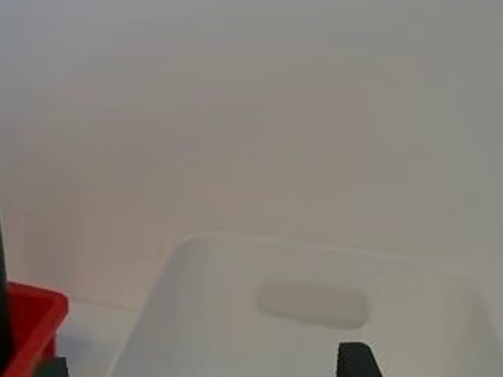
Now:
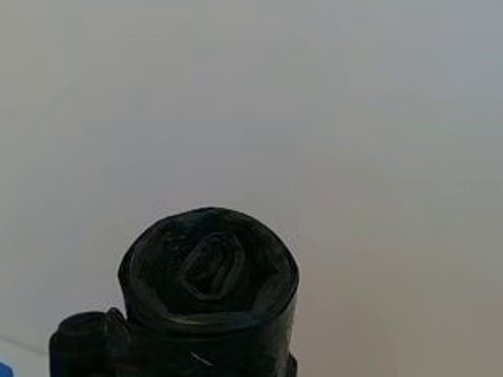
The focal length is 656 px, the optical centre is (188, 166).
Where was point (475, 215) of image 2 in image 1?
[154, 66]
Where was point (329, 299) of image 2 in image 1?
[50, 155]
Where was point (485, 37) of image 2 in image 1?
out of view
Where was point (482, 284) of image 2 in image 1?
[166, 124]
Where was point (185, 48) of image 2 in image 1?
out of view
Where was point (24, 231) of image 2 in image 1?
out of view
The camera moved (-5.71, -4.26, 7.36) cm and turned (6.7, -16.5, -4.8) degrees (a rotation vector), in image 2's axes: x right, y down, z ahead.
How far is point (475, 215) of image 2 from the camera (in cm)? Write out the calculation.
In image 1: (154, 66)
Lens distortion: small
With the camera's turn undone = (154, 66) rotated by (-6.7, 16.5, 4.8) degrees = (351, 148)
Disparity in x = 351 - 475 = -124 px
Pixels from centre = 351 - 188 = 163 px
Depth = (focal length * move right - pixels from centre * move ahead) / disparity = (656 * (-5.71) - 163 * 7.36) / (-124) = (-3745.76 - 1199.68) / (-124) = -4945.44 / (-124) = 39.9 cm
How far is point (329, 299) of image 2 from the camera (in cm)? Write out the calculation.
In image 1: (50, 155)
Lens distortion: small
With the camera's turn undone = (50, 155) rotated by (-6.7, 16.5, 4.8) degrees = (239, 228)
Disparity in x = 239 - 329 = -90 px
Pixels from centre = 239 - 188 = 51 px
Depth = (focal length * move right - pixels from centre * move ahead) / disparity = (656 * (-5.71) - 51 * 7.36) / (-90) = (-3745.76 - 375.36) / (-90) = -4121.12 / (-90) = 45.8 cm
